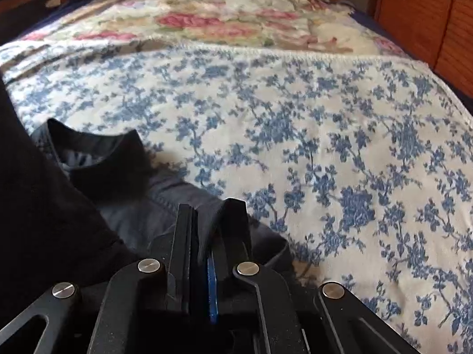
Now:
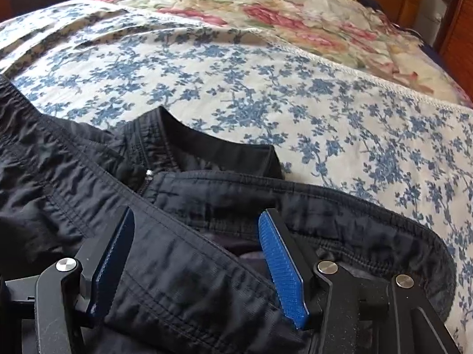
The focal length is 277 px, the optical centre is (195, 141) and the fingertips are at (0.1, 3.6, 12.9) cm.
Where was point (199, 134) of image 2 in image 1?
[84, 134]
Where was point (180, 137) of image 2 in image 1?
[67, 139]
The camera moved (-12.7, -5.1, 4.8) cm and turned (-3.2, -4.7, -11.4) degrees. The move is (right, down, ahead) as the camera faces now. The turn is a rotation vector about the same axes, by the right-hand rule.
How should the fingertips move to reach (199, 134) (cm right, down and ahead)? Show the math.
In image 1: (84, 134)
Lens distortion: too large to triangulate
Estimated depth ≈ 33.6 cm
Right of the camera = (x − centre x) × depth / focal length = (199 − 195) × 33.6 / 277 = 0.5 cm
Down from the camera = (y − centre y) × depth / focal length = (134 − 141) × 33.6 / 277 = -0.8 cm
From the fingertips = (right, down, depth) − fingertips = (0.5, -0.8, 33.6) − (0.1, 3.6, 12.9) = (0.4, -4.4, 20.7) cm
Between the fingers? no
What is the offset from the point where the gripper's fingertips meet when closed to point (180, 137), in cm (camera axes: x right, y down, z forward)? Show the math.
In image 1: (67, 139)
Lens distortion: too large to triangulate
Estimated depth ≈ 31.9 cm
Right of the camera = (x − centre x) × depth / focal length = (180 − 195) × 31.9 / 277 = -1.7 cm
Down from the camera = (y − centre y) × depth / focal length = (137 − 141) × 31.9 / 277 = -0.5 cm
From the fingertips = (right, down, depth) − fingertips = (-1.7, -0.5, 31.9) − (0.1, 3.6, 12.9) = (-1.8, -4.1, 19.0) cm
Between the fingers? no
